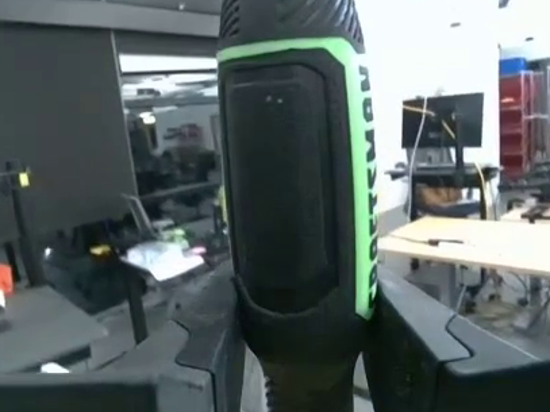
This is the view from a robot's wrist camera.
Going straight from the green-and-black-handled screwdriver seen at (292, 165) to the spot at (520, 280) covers 3.8 m.
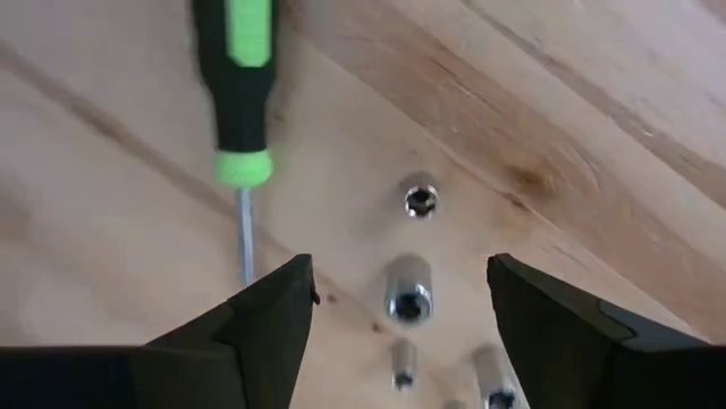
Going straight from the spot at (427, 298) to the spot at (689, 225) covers 0.1 m.
